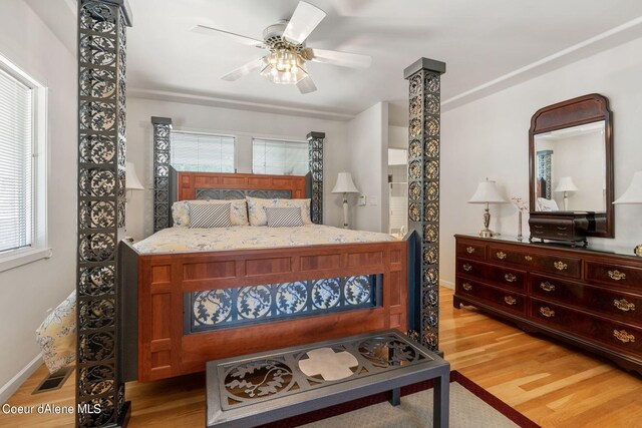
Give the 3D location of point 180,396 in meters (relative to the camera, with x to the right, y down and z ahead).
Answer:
(-0.90, 1.17, 1.83)

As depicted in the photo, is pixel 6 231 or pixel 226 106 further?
pixel 226 106

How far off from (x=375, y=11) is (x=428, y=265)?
191 centimetres

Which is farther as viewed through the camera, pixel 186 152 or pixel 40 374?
pixel 186 152

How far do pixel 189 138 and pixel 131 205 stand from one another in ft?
3.88

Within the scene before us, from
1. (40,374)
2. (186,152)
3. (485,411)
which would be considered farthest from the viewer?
(186,152)

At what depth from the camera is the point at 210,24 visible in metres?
2.25

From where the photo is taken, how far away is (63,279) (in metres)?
2.48

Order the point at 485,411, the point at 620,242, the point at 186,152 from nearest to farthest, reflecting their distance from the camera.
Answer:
the point at 485,411 < the point at 620,242 < the point at 186,152

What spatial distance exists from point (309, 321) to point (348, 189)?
8.84 ft

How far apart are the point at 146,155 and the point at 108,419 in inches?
129

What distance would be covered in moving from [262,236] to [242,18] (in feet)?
5.44

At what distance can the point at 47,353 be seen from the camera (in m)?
1.48

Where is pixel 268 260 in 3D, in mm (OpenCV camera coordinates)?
(-326, 286, 1773)

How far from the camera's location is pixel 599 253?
7.15ft

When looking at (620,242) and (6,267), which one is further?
(620,242)

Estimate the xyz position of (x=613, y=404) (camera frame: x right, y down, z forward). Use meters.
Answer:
(1.77, 1.15, 1.73)

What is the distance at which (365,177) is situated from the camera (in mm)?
4383

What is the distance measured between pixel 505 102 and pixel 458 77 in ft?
2.33

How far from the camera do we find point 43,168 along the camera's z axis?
217cm

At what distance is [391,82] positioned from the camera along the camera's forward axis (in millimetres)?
3340

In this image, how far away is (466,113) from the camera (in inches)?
154

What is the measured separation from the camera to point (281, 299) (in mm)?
1850
